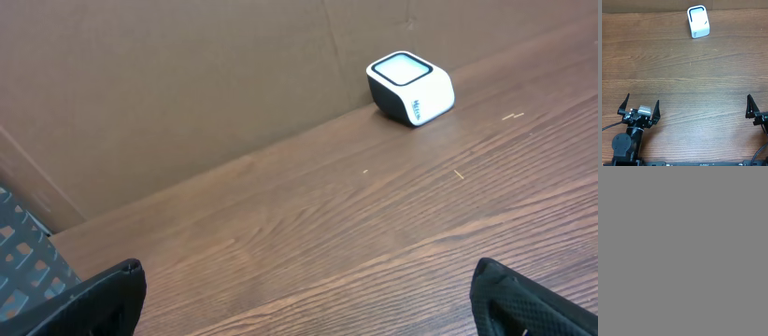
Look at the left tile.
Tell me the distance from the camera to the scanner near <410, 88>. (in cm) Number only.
46.2
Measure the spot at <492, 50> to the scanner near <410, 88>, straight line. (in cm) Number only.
29.3
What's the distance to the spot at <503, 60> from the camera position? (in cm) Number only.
56.9
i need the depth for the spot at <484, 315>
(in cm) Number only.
7.5
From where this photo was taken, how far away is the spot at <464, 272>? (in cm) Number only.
8.4
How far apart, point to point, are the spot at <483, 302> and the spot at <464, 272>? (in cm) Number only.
1.0
